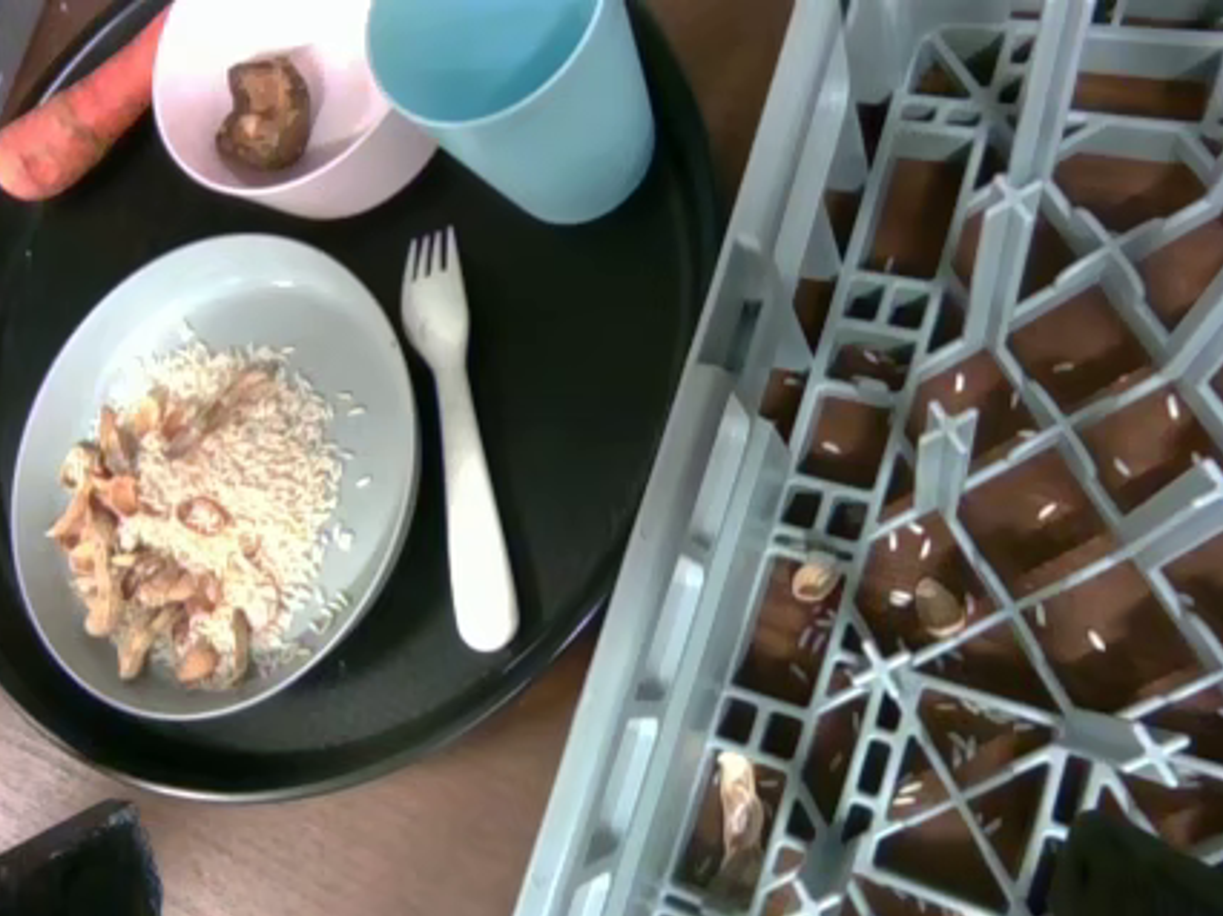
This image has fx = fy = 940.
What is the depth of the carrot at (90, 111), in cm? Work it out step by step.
True size ≈ 2.9 cm
Opposite edges: (73, 87), (113, 143)
Apparent size = √((113 - 73)² + (143 - 87)²) = 69 px
Depth = focal length × true size / apparent size = 940 × 2.9 / 69 = 39.5 cm
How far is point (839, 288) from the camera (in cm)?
29.1
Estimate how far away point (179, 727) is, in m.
0.35
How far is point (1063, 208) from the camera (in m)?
0.27
